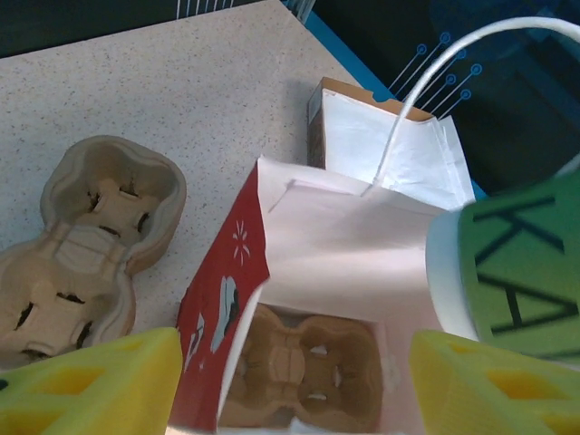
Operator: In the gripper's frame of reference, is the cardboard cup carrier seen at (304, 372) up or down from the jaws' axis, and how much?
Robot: For the arm to point straight at the cardboard cup carrier seen at (304, 372), its up/down shift in the end effector's frame is 21.7 cm down.
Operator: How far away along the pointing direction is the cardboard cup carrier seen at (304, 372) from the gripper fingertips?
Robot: Projected onto the approach axis, the distance from the fingertips to the cardboard cup carrier seen at (304, 372) comes to 16.9 cm.
